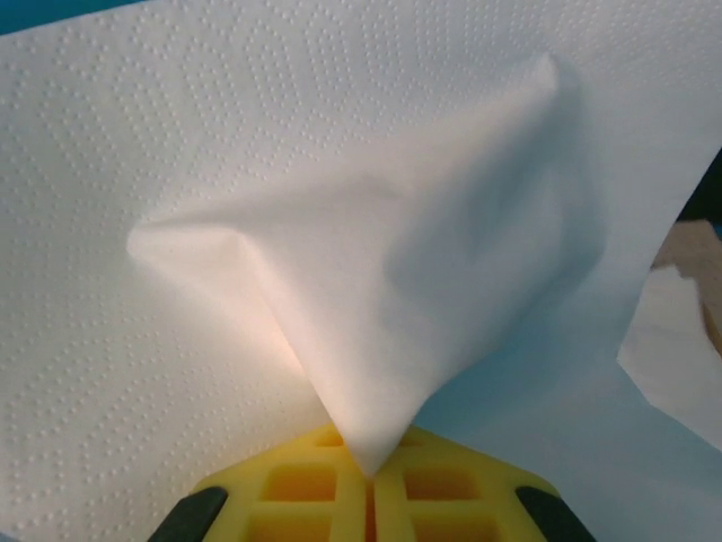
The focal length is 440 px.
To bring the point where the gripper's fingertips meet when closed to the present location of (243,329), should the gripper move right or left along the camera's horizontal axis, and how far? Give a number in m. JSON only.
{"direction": "left", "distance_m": 0.025}

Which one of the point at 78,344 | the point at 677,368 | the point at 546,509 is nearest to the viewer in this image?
the point at 546,509

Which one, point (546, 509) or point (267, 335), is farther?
point (267, 335)

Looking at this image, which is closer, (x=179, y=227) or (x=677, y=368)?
(x=179, y=227)

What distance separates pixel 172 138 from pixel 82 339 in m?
0.04

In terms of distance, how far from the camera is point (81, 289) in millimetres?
79

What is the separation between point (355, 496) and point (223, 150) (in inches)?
2.45

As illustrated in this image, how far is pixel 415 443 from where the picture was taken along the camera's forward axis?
0.254ft

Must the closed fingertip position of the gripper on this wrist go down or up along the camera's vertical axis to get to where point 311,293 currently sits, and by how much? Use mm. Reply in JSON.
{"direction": "up", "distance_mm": 32}

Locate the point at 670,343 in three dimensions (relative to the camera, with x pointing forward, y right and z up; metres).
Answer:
(0.423, 0.298, -0.066)

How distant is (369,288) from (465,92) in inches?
1.83

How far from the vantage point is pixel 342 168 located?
8.7cm

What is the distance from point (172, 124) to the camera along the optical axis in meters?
0.08

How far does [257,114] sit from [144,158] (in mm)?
22

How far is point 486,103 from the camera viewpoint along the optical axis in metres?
0.09

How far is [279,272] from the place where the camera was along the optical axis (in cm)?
7.9

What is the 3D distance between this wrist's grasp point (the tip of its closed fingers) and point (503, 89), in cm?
7.9

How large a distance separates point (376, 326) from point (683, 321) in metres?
0.47

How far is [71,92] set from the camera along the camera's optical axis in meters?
0.07

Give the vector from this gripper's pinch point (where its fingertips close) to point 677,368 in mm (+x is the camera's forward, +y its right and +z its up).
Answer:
(313, 291, -52)

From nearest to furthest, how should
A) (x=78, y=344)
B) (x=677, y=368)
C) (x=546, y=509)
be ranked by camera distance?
(x=546, y=509) < (x=78, y=344) < (x=677, y=368)

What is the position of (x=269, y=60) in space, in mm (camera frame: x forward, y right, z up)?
(79, -17, 39)

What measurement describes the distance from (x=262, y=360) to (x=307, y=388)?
1.1 centimetres

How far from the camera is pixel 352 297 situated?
0.08 meters

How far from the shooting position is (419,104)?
0.292 feet

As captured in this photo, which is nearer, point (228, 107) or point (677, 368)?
point (228, 107)

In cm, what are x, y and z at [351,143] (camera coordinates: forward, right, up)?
(8.7, -0.2, 2.6)
